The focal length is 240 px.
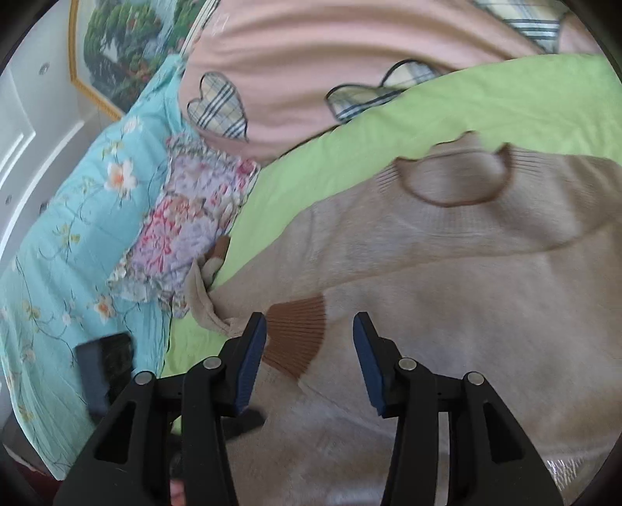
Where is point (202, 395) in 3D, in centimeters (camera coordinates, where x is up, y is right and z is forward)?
(-4.3, -3.3, 6.1)

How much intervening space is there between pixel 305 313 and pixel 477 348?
0.14 m

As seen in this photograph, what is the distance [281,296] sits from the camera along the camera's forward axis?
26.5 cm

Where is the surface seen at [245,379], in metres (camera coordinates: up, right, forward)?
(-0.045, -0.023, 0.077)

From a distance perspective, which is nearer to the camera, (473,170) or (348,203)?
(473,170)

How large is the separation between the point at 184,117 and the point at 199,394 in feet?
2.09

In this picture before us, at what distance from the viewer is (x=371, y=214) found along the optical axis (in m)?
0.20

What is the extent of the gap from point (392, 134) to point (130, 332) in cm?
64.0

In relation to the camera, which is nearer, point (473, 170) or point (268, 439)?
point (473, 170)

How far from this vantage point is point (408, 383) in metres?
0.07

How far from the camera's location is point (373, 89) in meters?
0.28

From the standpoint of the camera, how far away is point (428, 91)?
0.693 feet

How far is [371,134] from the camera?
0.27 m

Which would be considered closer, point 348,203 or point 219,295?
point 348,203

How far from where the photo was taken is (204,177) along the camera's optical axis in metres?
0.52

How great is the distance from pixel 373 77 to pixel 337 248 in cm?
25.6

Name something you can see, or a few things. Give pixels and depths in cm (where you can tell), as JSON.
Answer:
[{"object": "turquoise flowered cover", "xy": [62, 241]}, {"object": "floral cloth", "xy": [186, 230], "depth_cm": 49.1}]

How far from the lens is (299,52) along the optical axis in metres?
0.25
